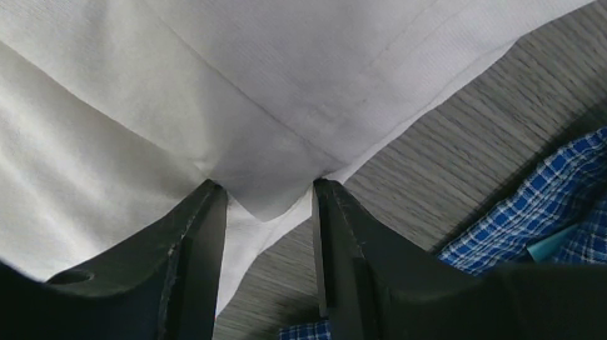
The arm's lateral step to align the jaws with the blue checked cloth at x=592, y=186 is 10.8 centimetres right.
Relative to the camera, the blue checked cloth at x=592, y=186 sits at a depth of 16.3 centimetres.
